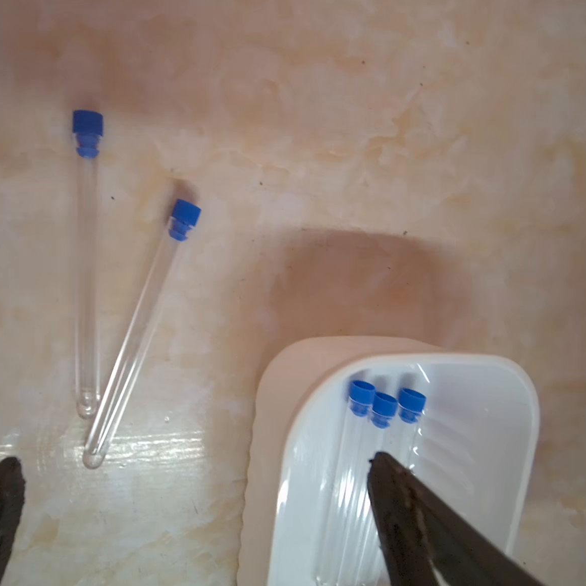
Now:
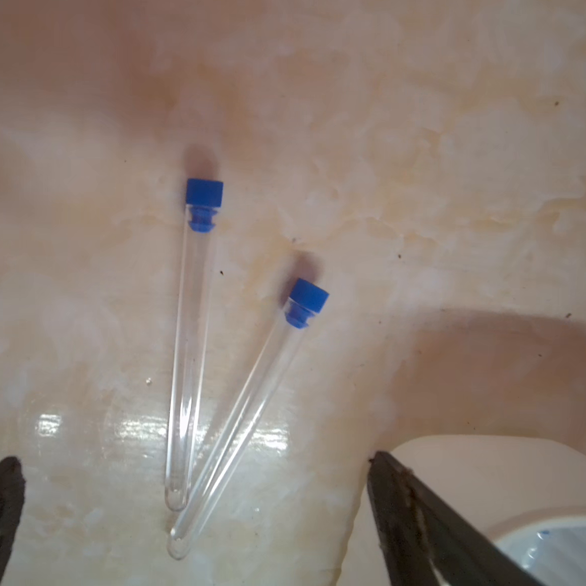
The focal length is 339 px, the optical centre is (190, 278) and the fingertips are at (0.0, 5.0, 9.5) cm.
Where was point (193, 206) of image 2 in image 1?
[78, 134]
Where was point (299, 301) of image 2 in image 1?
[178, 217]
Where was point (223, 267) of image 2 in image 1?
[114, 193]
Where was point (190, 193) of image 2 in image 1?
[75, 123]
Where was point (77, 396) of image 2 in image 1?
out of view
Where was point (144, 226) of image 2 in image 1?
[41, 158]
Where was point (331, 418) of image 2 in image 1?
[223, 330]
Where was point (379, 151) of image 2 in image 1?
[232, 96]
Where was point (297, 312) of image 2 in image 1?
[178, 226]
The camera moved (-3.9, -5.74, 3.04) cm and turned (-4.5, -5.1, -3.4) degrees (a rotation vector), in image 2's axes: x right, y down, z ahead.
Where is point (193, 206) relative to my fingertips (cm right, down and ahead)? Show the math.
In image 1: (78, 134)
Lens distortion: small
With the camera's turn undone = (78, 134) rotated by (4.5, 5.1, 3.4) degrees = (117, 100)
Disparity in y = 100 − 206 = -106 px
Pixels from centre = 100 − 278 = -178 px
Depth = (focal length × move down − pixels from centre × move ahead) / disparity = (339 × (-5.74) − (-178) × 3.04) / (-106) = (-1945.86 − (-541.12)) / (-106) = -1404.74 / (-106) = 13.3 cm
Right of the camera ≈ 0.1 cm
Down from the camera ≈ -2.6 cm
From the fingertips = (right, down, depth) − fingertips = (0.1, -2.6, 13.3) − (0.0, 5.0, 9.5) = (0.1, -7.6, 3.8) cm
Between the fingers? no
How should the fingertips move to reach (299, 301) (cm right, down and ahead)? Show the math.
In image 1: (178, 217)
Lens distortion: small
With the camera's turn undone = (178, 217) rotated by (4.5, 5.1, 3.4) degrees = (213, 189)
Disparity in y = 189 − 301 = -112 px
Pixels from centre = 189 − 278 = -89 px
Depth = (focal length × move down − pixels from centre × move ahead) / disparity = (339 × (-5.74) − (-89) × 3.04) / (-112) = (-1945.86 − (-270.56)) / (-112) = -1675.3 / (-112) = 15.0 cm
Right of the camera = (x − centre x) × depth / focal length = (299 − 190) × 15.0 / 339 = 4.8 cm
Down from the camera = (y − centre y) × depth / focal length = (301 − 278) × 15.0 / 339 = 1.0 cm
From the fingertips = (right, down, depth) − fingertips = (4.8, 1.0, 15.0) − (0.0, 5.0, 9.5) = (4.8, -4.0, 5.5) cm
Between the fingers? no
